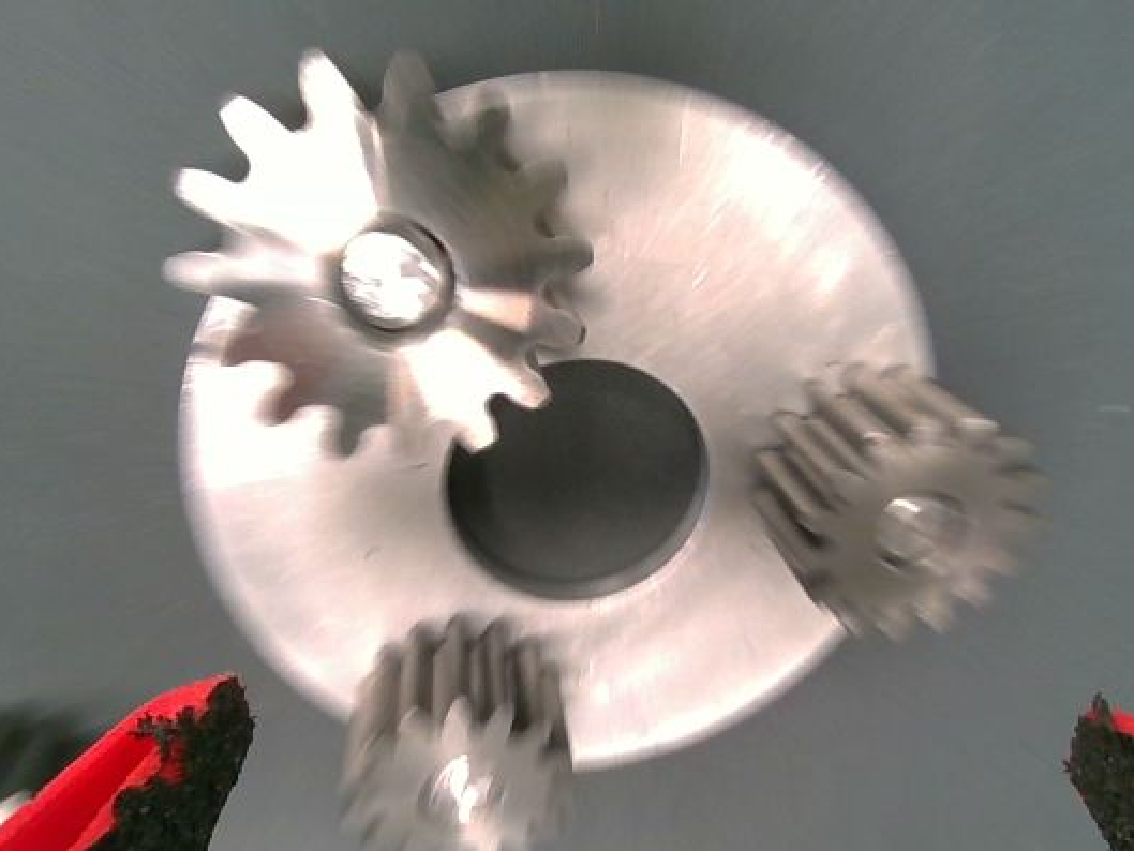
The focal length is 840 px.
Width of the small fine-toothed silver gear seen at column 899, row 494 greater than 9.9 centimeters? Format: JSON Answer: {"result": false}
